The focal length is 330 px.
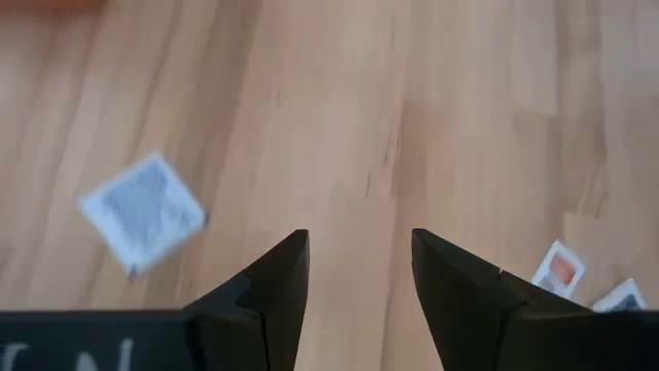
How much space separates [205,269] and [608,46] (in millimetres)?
386

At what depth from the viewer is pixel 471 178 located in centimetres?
24.0

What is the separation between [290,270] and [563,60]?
0.32 metres

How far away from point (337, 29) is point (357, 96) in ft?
0.17

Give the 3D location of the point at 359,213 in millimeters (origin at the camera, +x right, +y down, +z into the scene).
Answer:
(18, 16, 215)

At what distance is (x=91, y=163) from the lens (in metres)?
0.18

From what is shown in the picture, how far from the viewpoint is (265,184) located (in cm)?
20.4

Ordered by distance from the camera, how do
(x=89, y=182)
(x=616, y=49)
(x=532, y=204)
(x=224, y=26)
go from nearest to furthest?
(x=89, y=182)
(x=224, y=26)
(x=532, y=204)
(x=616, y=49)

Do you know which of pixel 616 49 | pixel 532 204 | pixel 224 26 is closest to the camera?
pixel 224 26

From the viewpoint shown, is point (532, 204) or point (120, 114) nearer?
point (120, 114)

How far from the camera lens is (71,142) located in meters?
0.18

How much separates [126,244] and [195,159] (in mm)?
59

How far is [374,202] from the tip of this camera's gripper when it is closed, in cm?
11.1

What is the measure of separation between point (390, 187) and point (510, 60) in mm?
156

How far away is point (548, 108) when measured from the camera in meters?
0.27

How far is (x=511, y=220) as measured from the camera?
0.24m

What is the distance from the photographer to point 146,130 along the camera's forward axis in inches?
7.61

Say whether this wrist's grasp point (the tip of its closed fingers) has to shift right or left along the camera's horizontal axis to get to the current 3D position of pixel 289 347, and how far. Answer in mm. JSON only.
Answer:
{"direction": "left", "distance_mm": 20}

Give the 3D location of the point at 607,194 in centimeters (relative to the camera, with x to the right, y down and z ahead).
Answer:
(22.5, 0.5, 26.9)

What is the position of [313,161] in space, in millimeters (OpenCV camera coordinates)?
(-12, -18, 214)

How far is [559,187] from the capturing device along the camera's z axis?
0.26 metres

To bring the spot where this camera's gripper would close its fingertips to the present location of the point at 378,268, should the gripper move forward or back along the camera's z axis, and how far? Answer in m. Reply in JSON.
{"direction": "forward", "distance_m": 0.102}

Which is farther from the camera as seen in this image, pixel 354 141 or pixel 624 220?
pixel 624 220

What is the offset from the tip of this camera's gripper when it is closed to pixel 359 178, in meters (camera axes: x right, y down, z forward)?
(0.008, -0.026, 0.110)

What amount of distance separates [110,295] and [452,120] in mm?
243

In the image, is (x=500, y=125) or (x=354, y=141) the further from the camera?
(x=500, y=125)

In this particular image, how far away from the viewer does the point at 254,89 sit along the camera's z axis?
0.701ft
